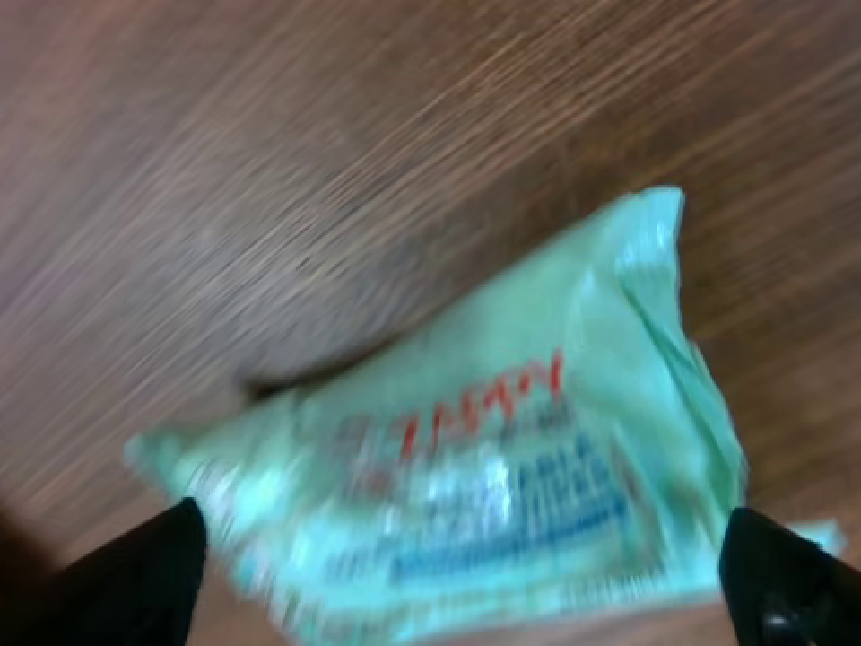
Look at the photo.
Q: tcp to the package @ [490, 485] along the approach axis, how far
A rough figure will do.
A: Estimated 0.02 metres.
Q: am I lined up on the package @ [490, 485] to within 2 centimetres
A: Yes
